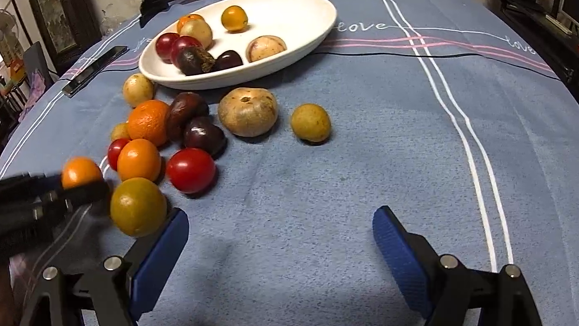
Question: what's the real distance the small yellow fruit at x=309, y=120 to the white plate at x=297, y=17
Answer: About 21.9 cm apart.

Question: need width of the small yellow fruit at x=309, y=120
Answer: Roughly 2.7 cm.

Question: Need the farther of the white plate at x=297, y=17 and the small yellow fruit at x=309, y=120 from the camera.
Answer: Looks like the white plate.

